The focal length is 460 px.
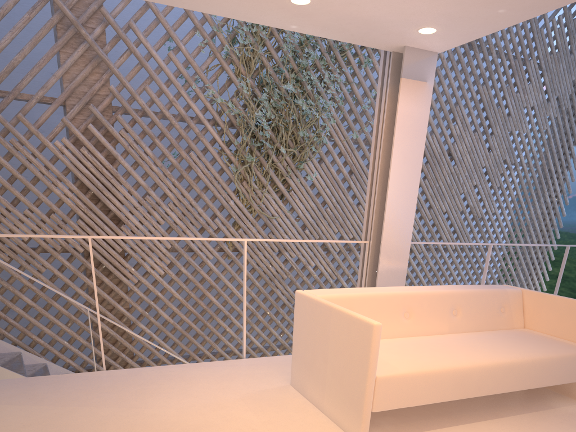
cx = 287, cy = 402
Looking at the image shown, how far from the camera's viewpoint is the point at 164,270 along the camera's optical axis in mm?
3080

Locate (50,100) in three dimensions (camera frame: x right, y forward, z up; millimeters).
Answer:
(-1302, 2541, 1657)

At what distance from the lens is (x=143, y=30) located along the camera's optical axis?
3.73 meters

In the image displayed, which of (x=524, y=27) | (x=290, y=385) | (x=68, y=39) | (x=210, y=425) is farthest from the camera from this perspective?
(x=524, y=27)

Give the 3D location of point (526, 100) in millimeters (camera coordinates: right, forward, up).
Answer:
(2111, 4091, 2667)

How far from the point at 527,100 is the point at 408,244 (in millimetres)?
3307

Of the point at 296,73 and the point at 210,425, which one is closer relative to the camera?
the point at 210,425

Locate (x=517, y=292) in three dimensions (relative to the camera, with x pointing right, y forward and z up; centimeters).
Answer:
(92, 185, 44)

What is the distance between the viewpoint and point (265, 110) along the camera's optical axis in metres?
2.96

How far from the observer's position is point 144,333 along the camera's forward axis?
127 inches

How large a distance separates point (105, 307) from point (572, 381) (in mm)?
2684

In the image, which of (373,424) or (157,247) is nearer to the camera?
(373,424)

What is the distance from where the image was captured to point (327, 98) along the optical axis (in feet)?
10.5

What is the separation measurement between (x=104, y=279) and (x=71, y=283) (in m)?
0.19

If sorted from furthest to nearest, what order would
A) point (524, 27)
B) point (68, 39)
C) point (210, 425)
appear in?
point (524, 27), point (68, 39), point (210, 425)

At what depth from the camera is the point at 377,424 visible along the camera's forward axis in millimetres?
1443

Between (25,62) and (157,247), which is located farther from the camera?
(25,62)

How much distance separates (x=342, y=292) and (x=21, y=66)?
3.67 m

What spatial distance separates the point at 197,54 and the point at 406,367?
8.56 ft

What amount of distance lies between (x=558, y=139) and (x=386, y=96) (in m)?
3.72

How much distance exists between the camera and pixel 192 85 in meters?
2.76

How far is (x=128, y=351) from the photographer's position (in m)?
3.20

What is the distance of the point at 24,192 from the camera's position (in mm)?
2589
